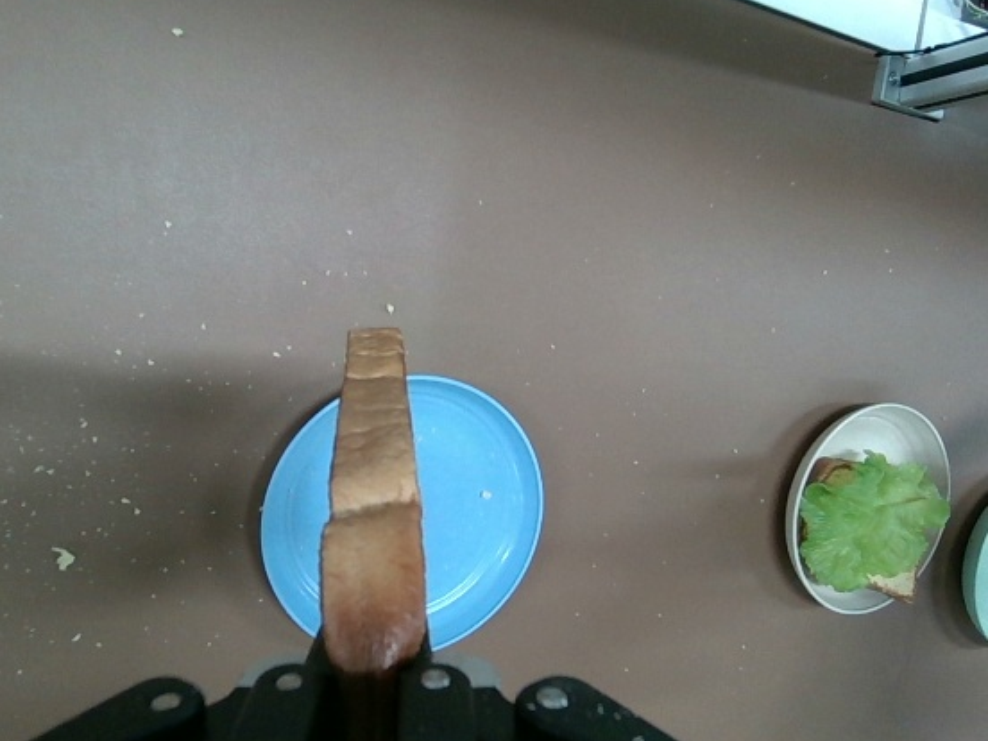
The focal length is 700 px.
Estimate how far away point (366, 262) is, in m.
0.458
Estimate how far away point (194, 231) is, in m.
0.419
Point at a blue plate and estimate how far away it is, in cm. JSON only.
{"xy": [480, 476], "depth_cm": 49.9}
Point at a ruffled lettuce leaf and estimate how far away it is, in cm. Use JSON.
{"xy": [870, 518], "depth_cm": 60.7}
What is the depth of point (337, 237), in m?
0.449
